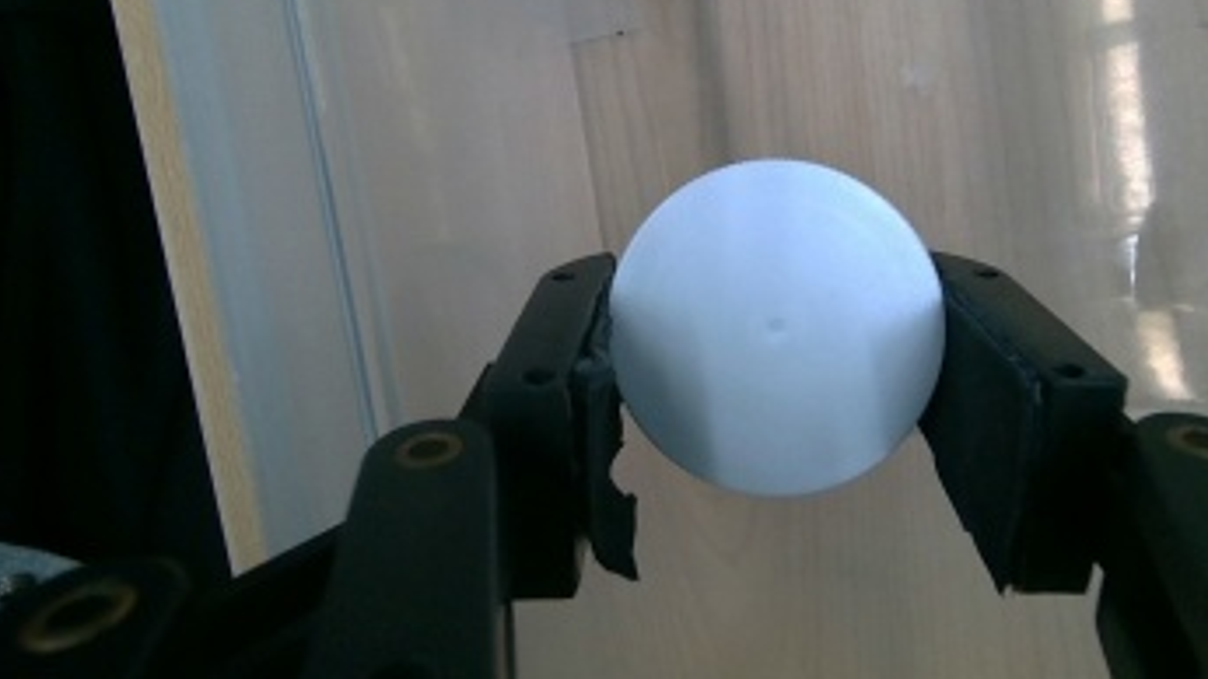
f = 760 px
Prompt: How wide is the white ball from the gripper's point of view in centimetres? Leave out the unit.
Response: 3.9

